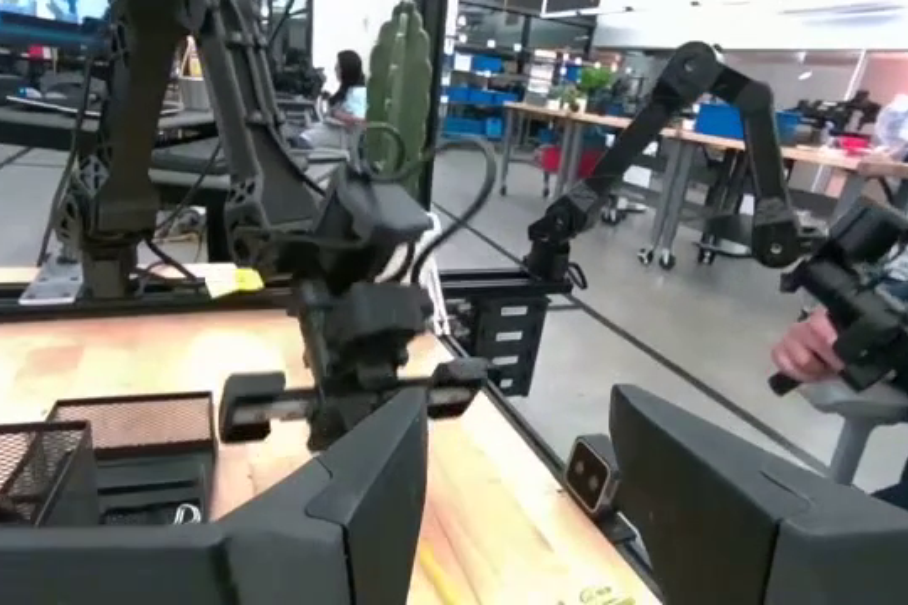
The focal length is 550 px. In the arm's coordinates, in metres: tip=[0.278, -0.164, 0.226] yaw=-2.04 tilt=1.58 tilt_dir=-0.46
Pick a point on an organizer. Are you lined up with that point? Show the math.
Organizer: pixel (14, 478)
Where the gripper would land if lowered straight down: below the picture
Error right in the picture ≈ -0.226 m
Error up in the picture ≈ 0.134 m
Picture right, in the arm's axes = (cos(yaw), sin(yaw)) = (cos(-2.04), sin(-2.04)) = (-0.452, -0.892)
Picture up, in the arm's axes = (-sin(yaw), cos(yaw)) = (0.892, -0.452)
Move = error right × picture right + error up × picture up = -0.226 × (-0.452, -0.892) + 0.134 × (0.892, -0.452) = (0.222, 0.141) m
Target = tip + move = (0.278, -0.164) + (0.222, 0.141) = (0.500, -0.023) m
Distance to move = √(0.222² + 0.141²) = 0.263 m
Lined up (within 0.02 m)? 0.263 ≥ 0.02, so no
